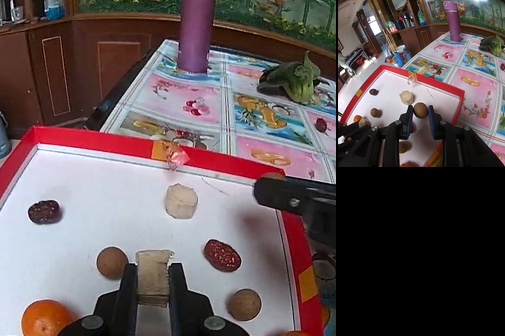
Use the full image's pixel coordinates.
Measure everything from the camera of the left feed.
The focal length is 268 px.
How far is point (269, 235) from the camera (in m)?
0.220
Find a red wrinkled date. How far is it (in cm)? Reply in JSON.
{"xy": [222, 256], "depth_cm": 18.7}
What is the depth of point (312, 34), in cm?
97.8
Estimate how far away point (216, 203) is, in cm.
23.9
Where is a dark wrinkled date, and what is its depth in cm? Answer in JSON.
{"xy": [44, 212], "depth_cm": 19.5}
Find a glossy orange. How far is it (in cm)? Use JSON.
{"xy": [47, 321], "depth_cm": 12.9}
